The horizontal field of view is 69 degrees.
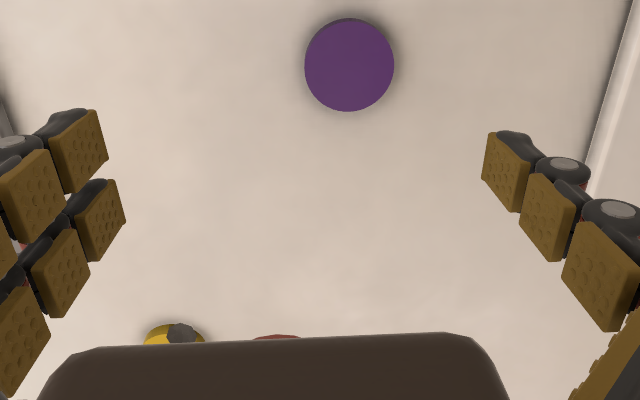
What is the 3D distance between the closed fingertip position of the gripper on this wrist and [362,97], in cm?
10.4

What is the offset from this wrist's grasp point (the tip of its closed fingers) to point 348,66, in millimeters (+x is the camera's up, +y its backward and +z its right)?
(57, -81, 22)

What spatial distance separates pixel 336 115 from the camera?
27.4cm

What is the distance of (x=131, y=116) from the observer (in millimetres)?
270

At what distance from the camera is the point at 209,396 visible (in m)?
0.029

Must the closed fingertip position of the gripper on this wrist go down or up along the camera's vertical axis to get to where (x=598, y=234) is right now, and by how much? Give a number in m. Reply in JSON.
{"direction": "down", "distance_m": 0.022}

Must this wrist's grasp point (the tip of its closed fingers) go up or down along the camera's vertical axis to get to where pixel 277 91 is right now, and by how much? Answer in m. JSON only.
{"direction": "up", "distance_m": 0.047}

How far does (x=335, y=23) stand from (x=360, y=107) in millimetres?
47

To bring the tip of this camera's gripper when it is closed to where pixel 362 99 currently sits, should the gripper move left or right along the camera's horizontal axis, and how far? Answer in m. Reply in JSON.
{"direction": "right", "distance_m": 0.031}

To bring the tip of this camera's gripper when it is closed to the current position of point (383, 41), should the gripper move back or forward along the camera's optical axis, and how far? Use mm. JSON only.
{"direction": "forward", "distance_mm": 75}

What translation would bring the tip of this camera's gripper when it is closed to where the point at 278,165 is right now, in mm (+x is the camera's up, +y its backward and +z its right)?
(7, -121, -18)

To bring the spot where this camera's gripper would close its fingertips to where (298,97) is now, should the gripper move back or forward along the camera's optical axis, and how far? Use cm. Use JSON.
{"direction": "forward", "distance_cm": 9.9}

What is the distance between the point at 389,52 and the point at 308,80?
4.5 cm

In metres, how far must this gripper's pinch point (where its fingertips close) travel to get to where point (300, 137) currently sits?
0.115

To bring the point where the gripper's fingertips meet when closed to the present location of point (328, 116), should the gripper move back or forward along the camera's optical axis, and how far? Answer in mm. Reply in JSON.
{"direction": "forward", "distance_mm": 106}

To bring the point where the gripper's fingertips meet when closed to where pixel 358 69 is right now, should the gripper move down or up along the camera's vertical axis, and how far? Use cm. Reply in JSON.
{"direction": "up", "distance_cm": 5.6}

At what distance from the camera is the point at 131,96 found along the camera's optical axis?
0.264 m

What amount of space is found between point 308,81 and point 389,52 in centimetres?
4.5

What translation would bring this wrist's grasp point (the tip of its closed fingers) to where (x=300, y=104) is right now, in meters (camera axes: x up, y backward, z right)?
(0.041, -0.102, -0.004)

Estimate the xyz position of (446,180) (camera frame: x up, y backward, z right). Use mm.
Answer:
(12, -299, 81)
